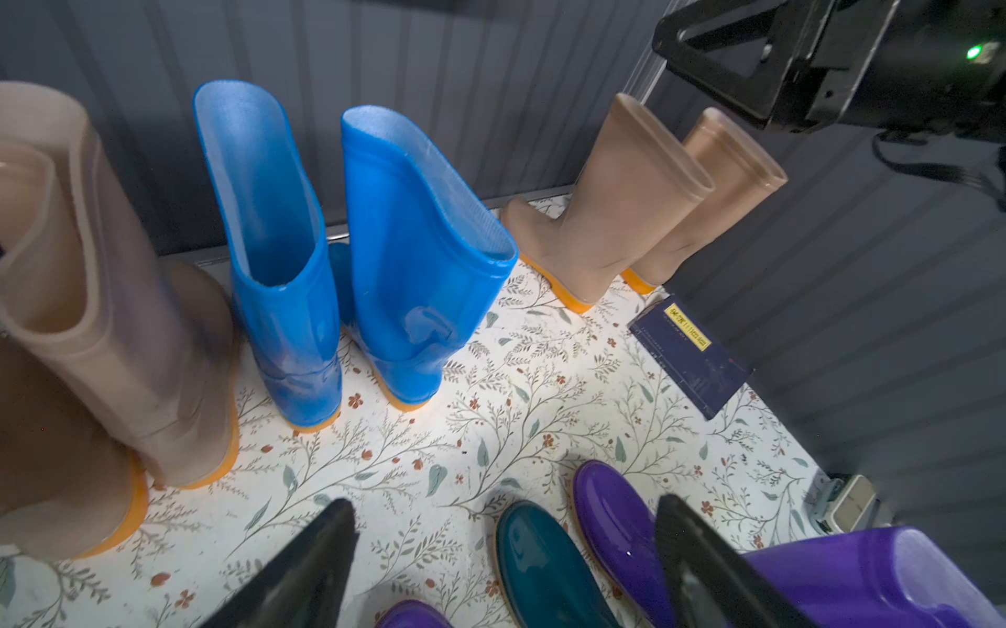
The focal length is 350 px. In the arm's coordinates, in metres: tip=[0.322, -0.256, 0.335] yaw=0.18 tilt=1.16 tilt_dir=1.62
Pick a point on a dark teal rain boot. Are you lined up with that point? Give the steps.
Dark teal rain boot: at (546, 579)
Going straight down, the gripper lands at: (401, 584)
Gap right in the picture: about 0.129 m
Gap up in the picture: about 0.003 m
Picture right, in the arm's axes = (cos(yaw), sin(yaw)) = (cos(0.18), sin(0.18)) = (0.984, 0.179)
Picture up, in the arm's axes = (-sin(yaw), cos(yaw)) = (-0.179, 0.984)
Move = gap right * picture right + gap up * picture up = 0.129 * (0.984, 0.179) + 0.003 * (-0.179, 0.984) = (0.126, 0.026) m
New position = tip + move = (0.322, -0.256) + (0.126, 0.026) = (0.448, -0.230) m
Distance to move = sqrt(0.126^2 + 0.026^2) = 0.129 m
Lined up (within 0.02 m)? 0.129 >= 0.02, so no
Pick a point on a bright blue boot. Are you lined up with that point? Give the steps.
Bright blue boot: at (263, 299)
Going straight down, the gripper lands at: (401, 584)
Gap right in the picture: about -0.103 m
Gap up in the picture: about 0.091 m
Picture right, in the arm's axes = (cos(yaw), sin(yaw)) = (cos(0.18), sin(0.18)) = (0.984, 0.179)
Picture up, in the arm's axes = (-sin(yaw), cos(yaw)) = (-0.179, 0.984)
Move = gap right * picture right + gap up * picture up = -0.103 * (0.984, 0.179) + 0.091 * (-0.179, 0.984) = (-0.118, 0.071) m
New position = tip + move = (0.322, -0.256) + (-0.118, 0.071) = (0.204, -0.185) m
Distance to move = sqrt((-0.118)^2 + 0.071^2) = 0.138 m
Lined up (within 0.02 m)? 0.138 >= 0.02, so no
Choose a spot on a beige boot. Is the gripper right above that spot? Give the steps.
Beige boot: at (641, 186)
Going straight down, the gripper lands at: (401, 584)
Gap right in the picture: about 0.201 m
Gap up in the picture: about 0.359 m
Picture right, in the arm's axes = (cos(yaw), sin(yaw)) = (cos(0.18), sin(0.18)) = (0.984, 0.179)
Picture up, in the arm's axes = (-sin(yaw), cos(yaw)) = (-0.179, 0.984)
Move = gap right * picture right + gap up * picture up = 0.201 * (0.984, 0.179) + 0.359 * (-0.179, 0.984) = (0.134, 0.389) m
New position = tip + move = (0.322, -0.256) + (0.134, 0.389) = (0.456, 0.133) m
Distance to move = sqrt(0.134^2 + 0.389^2) = 0.411 m
Lined up (within 0.02 m)? 0.411 >= 0.02, so no
